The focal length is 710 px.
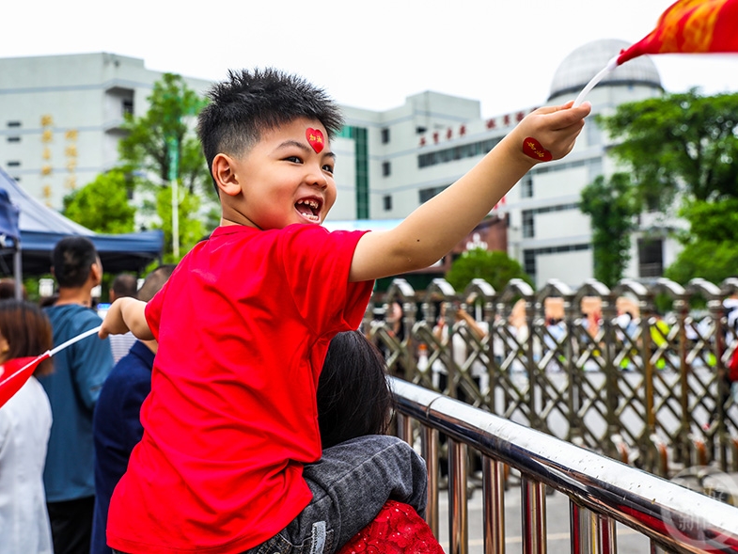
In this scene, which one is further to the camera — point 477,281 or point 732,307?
point 732,307

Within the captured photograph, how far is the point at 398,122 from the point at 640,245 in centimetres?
1828

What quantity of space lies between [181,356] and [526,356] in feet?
17.4

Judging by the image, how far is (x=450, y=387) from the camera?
19.1 feet

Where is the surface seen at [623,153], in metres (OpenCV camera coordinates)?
(10.93, -5.29, 30.78)

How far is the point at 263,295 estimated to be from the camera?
0.99 m

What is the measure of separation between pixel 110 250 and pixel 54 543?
216 inches

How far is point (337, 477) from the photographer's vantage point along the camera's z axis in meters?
1.07

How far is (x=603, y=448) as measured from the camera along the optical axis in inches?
238

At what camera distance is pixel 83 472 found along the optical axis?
2952 millimetres

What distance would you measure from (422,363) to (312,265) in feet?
19.0

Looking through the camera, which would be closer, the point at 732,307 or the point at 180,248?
the point at 732,307

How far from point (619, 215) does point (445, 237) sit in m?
39.3

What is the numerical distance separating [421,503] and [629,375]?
1637cm

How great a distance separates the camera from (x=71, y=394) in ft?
10.1

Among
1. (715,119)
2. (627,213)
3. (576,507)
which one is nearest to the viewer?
(576,507)

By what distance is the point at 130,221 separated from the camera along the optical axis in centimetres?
2304

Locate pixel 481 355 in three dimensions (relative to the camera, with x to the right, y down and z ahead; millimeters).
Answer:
(1013, 701, 6426)

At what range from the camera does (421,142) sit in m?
47.4

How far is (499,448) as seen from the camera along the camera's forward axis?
1209 mm

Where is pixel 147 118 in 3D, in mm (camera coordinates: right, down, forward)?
(-7427, -5287, 23824)

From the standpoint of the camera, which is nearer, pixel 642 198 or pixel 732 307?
pixel 732 307

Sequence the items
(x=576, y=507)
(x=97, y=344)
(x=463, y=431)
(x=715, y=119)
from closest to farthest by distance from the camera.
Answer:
(x=576, y=507) < (x=463, y=431) < (x=97, y=344) < (x=715, y=119)
